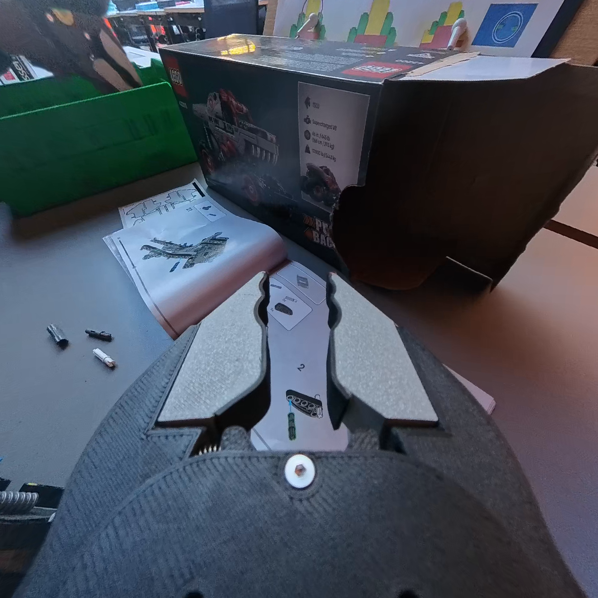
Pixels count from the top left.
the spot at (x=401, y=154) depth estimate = 21 cm
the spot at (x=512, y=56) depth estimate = 19 cm
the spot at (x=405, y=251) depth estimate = 24 cm
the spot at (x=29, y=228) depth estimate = 32 cm
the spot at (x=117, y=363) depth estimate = 19 cm
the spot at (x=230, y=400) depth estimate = 7 cm
